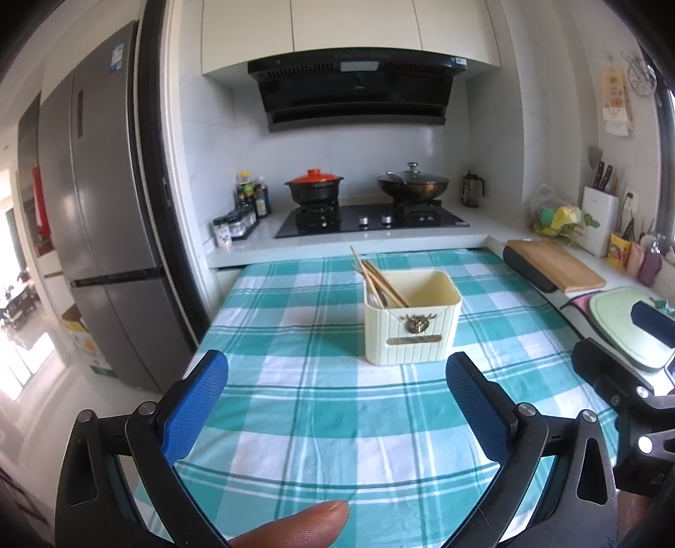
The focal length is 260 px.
pixel column 178, row 390 z-depth: 7.6 cm.
pixel column 340, row 132 z-depth: 117.9 cm.
pixel column 138, row 288 z-depth: 84.8 cm.
